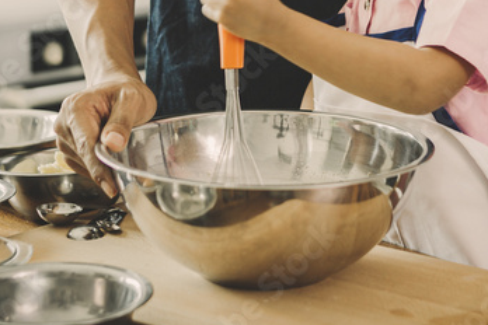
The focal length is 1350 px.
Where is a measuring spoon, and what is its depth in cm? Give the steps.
Pixel: (59, 213)
Endpoints: (38, 213), (83, 212)
Apparent size = √((83 - 38)² + (213 - 212)²) = 45 px
Real size ≈ 4.7 cm
Depth = focal length × real size / apparent size = 1350 × 4.7 / 45 = 141.0 cm
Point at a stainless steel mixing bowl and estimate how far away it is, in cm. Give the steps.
Pixel: (279, 212)
Endpoints: (125, 198), (405, 187)
Apparent size = √((405 - 125)² + (198 - 187)²) = 280 px
Real size ≈ 25.2 cm
Depth = focal length × real size / apparent size = 1350 × 25.2 / 280 = 121.5 cm
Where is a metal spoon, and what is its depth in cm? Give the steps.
Pixel: (100, 224)
Endpoints: (69, 237), (126, 213)
Apparent size = √((126 - 69)² + (237 - 213)²) = 62 px
Real size ≈ 6.5 cm
Depth = focal length × real size / apparent size = 1350 × 6.5 / 62 = 141.5 cm
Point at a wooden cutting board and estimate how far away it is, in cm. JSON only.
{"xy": [313, 310], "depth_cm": 121.2}
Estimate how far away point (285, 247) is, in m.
1.187
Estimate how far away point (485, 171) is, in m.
1.478
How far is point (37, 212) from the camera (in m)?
1.468
